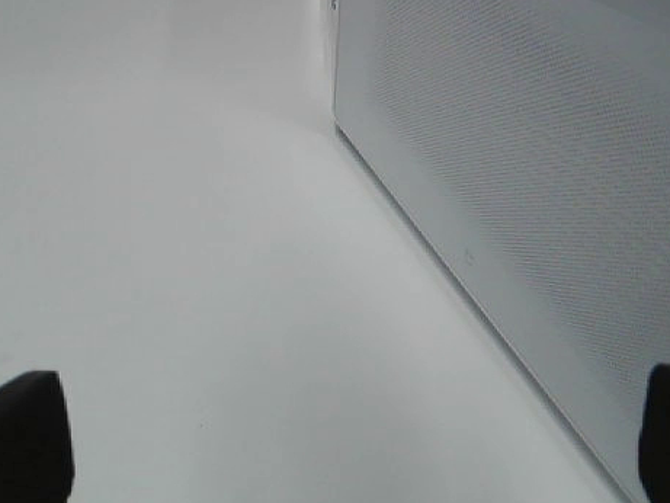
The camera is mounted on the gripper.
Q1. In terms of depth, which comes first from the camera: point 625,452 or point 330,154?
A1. Point 625,452.

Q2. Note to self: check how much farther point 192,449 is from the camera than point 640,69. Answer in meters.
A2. 0.114 meters.

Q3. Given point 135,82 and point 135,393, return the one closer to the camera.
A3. Point 135,393.

